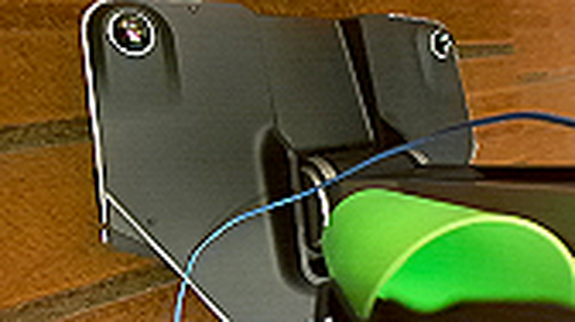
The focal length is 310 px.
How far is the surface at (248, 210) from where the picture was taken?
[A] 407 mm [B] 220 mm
[A] 407 mm

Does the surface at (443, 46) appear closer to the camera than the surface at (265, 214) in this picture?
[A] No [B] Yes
[A] No

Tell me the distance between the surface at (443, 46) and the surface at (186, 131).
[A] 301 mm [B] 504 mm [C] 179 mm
[B] 504 mm

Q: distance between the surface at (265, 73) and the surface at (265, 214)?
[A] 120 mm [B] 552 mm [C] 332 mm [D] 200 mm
[D] 200 mm

